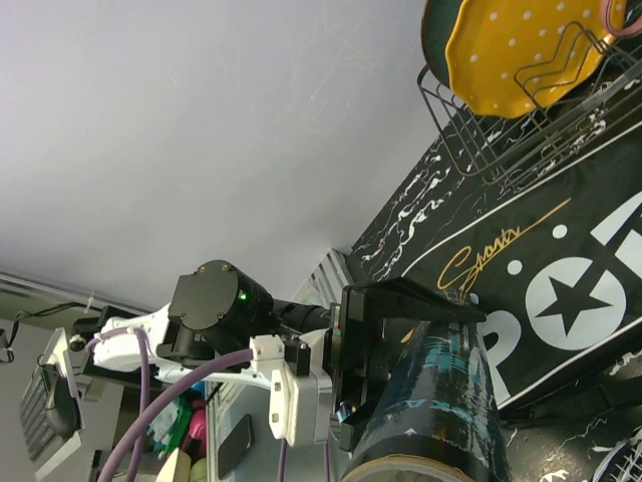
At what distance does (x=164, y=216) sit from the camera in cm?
67.3

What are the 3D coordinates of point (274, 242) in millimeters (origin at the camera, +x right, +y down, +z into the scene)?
(-98, -5, 765)

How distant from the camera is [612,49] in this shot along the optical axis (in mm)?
364

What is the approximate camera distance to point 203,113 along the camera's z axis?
56.1 centimetres

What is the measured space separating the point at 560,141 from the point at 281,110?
14.40 inches

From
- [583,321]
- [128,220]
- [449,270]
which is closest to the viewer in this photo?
[583,321]

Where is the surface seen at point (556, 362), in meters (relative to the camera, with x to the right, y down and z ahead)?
(0.221, 0.112, 0.372)

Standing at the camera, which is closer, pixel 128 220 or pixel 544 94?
pixel 544 94

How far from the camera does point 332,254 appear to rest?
2.330 feet

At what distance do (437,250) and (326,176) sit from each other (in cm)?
25.8

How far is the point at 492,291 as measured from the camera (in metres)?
0.44

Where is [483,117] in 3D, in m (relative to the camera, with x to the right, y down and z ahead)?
(0.194, -0.156, 0.480)

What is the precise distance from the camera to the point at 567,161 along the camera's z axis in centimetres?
38.9

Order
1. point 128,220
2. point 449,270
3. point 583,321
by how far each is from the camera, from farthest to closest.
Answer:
point 128,220 → point 449,270 → point 583,321

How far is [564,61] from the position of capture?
378 millimetres

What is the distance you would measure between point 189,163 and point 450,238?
1.333 ft

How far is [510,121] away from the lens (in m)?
0.45

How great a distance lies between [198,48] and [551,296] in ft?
1.66

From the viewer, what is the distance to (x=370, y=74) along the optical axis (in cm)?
56.6

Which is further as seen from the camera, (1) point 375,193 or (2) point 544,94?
(1) point 375,193

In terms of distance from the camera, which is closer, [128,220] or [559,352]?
[559,352]

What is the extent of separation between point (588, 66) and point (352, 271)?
1.362 feet

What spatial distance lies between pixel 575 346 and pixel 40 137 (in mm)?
699
